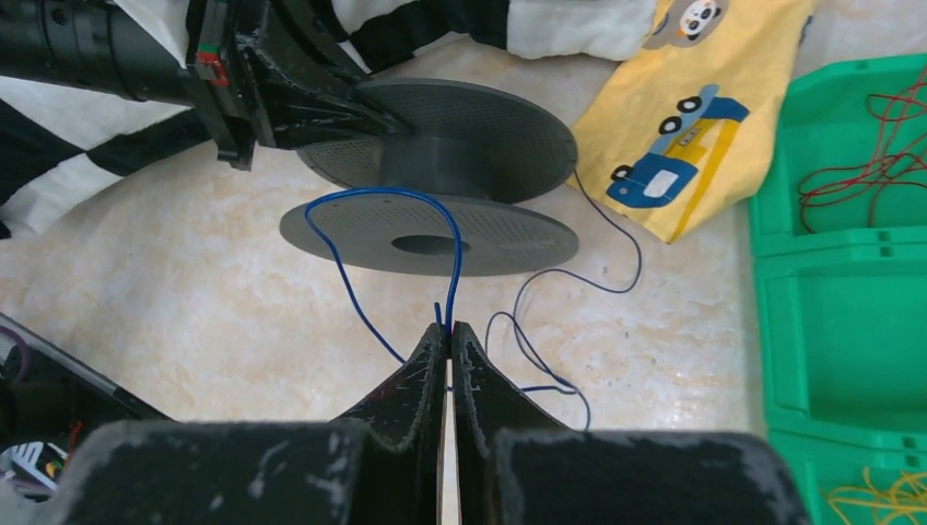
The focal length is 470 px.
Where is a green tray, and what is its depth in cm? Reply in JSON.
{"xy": [841, 295], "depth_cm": 35.2}
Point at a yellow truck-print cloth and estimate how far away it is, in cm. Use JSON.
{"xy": [673, 130], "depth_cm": 36.9}
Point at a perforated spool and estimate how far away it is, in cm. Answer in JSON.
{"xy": [387, 230], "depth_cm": 28.4}
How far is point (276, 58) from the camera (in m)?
0.200
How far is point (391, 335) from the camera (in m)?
0.440
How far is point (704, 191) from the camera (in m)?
0.337
